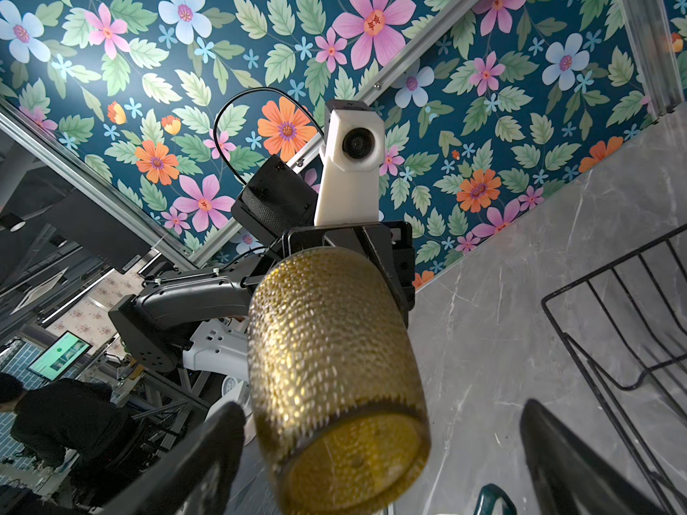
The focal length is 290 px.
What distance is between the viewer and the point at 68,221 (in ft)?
2.657

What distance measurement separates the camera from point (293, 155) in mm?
643

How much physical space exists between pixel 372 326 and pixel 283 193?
0.197 meters

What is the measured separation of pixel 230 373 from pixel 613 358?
51.6 centimetres

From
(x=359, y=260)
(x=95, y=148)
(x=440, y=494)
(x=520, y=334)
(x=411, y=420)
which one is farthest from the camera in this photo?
(x=95, y=148)

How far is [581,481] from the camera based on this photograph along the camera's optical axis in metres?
0.061

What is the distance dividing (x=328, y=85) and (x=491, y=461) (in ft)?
2.102

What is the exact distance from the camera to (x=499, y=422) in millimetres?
374

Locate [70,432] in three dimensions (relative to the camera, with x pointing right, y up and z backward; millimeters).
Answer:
(-1729, -1048, -2141)

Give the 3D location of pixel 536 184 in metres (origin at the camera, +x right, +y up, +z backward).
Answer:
(0.451, 0.160, -0.621)

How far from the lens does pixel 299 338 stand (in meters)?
0.104

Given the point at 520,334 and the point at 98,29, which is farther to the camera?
the point at 98,29

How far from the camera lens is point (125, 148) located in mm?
673

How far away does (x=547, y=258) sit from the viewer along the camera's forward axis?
0.472 meters

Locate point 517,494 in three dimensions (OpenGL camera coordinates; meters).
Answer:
(0.198, -0.253, -0.315)

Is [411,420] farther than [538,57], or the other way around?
[538,57]

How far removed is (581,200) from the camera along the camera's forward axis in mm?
495

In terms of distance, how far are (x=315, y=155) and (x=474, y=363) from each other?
472 millimetres

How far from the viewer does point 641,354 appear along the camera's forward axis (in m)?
0.297

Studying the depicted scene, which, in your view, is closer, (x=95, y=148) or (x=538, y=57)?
(x=538, y=57)

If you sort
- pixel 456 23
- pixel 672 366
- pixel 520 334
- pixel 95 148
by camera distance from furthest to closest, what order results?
pixel 95 148 → pixel 456 23 → pixel 520 334 → pixel 672 366

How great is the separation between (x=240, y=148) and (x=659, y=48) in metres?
0.830

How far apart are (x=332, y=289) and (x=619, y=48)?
29.74 inches
